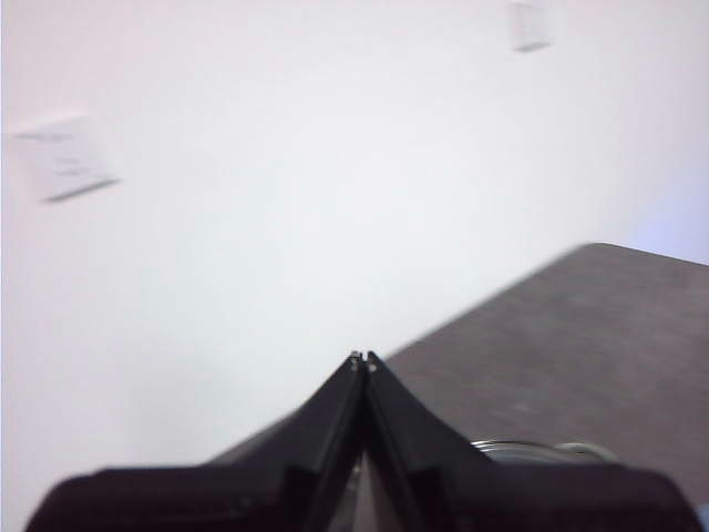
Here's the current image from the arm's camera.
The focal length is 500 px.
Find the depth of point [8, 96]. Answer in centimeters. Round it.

Roughly 58 cm.

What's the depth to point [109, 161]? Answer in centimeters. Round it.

Roughly 65 cm.

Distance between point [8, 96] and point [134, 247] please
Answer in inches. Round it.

Roughly 9 in.

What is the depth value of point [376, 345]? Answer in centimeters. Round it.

Roughly 97 cm.

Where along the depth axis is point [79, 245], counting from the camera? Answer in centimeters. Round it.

Roughly 66 cm.

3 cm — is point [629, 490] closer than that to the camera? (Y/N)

N.

